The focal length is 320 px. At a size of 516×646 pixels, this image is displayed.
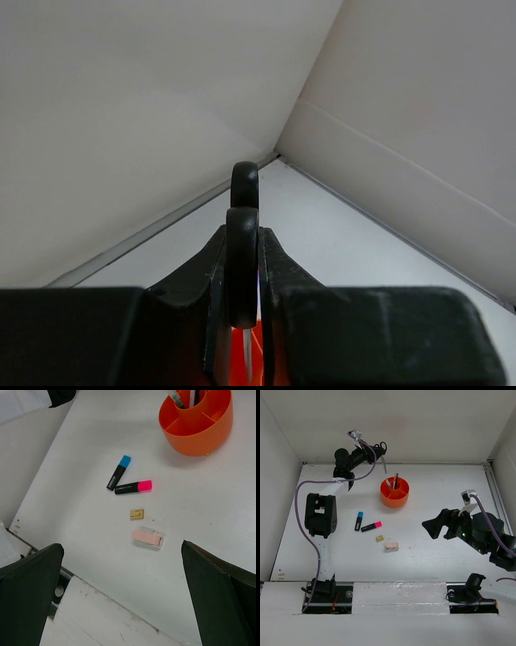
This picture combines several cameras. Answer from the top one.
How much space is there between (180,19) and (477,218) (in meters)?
0.72

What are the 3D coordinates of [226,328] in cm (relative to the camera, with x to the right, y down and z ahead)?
(-1.1, 4.2, 10.1)

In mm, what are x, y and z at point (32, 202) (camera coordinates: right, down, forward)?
(-205, 4, 281)

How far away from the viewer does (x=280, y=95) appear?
63.2 cm

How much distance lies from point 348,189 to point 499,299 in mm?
419

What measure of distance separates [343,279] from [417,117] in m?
0.39

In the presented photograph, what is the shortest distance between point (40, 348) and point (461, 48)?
755 mm

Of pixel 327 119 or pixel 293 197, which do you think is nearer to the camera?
pixel 293 197

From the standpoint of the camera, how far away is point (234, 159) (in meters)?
0.63

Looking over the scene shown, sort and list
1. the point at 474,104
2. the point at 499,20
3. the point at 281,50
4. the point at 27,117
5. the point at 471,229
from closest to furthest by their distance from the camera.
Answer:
the point at 27,117 < the point at 281,50 < the point at 499,20 < the point at 474,104 < the point at 471,229

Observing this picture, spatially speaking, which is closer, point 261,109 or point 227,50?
point 227,50

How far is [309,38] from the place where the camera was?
0.58 metres

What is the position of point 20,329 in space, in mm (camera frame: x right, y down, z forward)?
(-24, 13, 32)

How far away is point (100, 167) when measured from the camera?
0.33m

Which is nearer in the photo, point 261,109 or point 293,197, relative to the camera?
point 261,109

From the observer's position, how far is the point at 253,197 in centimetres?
11.7

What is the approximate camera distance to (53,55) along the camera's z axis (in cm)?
22.0

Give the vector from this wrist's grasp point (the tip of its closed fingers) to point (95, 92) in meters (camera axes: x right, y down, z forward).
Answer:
(-0.135, -0.107, 0.118)

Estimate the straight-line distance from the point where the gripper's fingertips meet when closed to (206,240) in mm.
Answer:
358

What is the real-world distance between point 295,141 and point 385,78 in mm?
260

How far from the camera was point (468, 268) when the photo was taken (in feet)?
2.43

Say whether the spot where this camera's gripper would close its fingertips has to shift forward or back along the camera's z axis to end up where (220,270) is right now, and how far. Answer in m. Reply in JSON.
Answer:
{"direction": "back", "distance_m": 0.057}

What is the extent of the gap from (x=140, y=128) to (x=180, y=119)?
66 mm

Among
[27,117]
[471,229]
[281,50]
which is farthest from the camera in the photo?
[471,229]

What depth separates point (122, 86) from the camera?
0.29 m

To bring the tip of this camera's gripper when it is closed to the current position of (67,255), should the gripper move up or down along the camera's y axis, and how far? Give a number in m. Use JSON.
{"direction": "down", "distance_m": 0.052}

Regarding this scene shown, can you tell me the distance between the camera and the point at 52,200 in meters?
0.30
